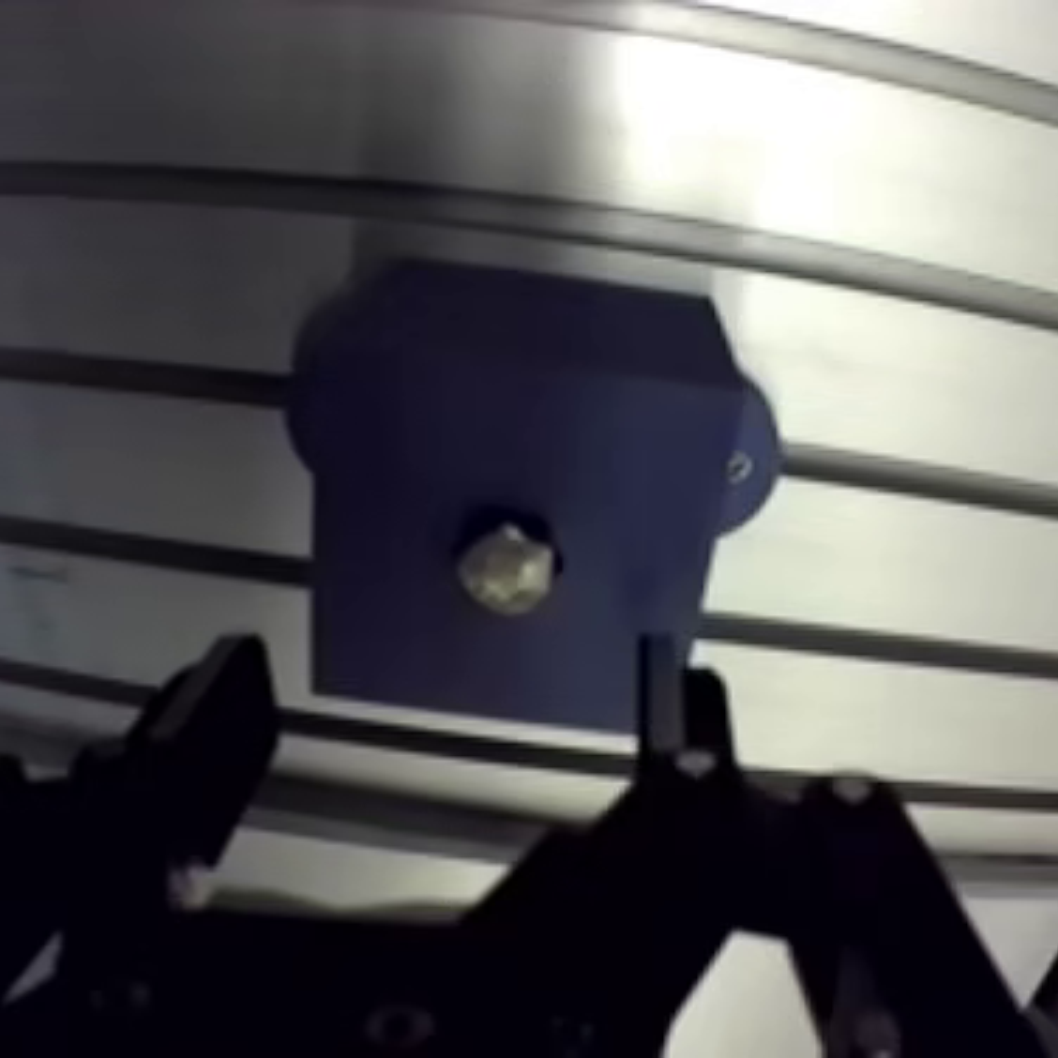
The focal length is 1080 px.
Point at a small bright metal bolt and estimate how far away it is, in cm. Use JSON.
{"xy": [505, 566], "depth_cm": 19.1}
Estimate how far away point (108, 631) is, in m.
0.28
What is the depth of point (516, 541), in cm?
19.0
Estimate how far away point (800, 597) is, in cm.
28.4
